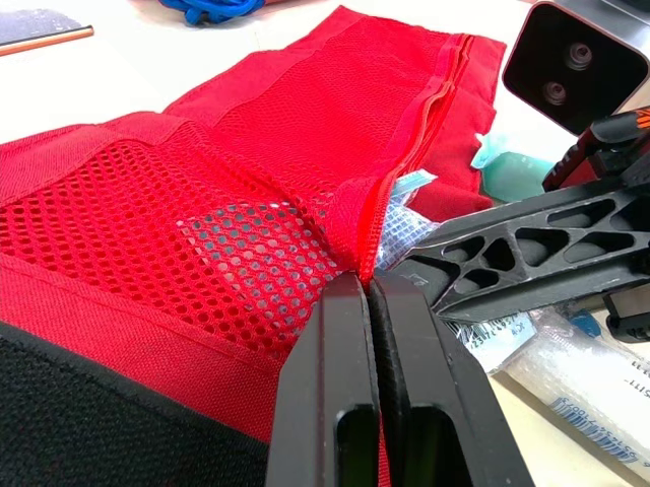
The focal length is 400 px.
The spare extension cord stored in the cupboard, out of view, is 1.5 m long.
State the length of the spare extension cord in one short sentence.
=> The spare extension cord is 1.5 m long.
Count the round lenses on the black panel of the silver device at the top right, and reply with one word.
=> Two
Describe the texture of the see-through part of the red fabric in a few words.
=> Mesh with small holes
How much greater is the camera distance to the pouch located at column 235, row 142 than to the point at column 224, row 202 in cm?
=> 3.4 centimeters more distance.
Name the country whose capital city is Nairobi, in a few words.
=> Kenya, in East Africa
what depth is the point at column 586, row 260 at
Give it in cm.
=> The depth is 10.6 centimeters.
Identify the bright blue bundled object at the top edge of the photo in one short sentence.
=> It looks like a bundle of blue cord.
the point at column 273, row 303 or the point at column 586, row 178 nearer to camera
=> The point at column 273, row 303 is closest.
